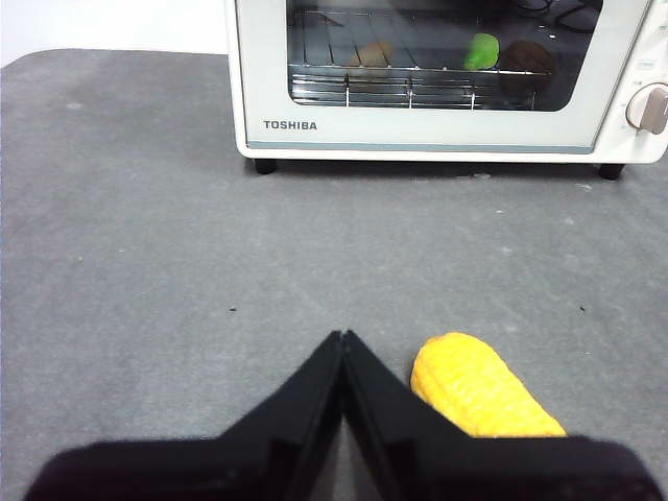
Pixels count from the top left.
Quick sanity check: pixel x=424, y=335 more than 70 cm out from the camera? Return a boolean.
False

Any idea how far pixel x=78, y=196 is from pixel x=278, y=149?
About 16.1 cm.

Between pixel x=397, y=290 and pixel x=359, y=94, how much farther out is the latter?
About 5.9 cm.

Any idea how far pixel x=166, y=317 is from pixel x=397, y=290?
About 14.3 cm.

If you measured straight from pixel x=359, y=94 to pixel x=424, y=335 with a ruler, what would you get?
About 19.7 cm.

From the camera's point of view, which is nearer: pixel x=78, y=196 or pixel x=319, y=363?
Pixel x=319, y=363.

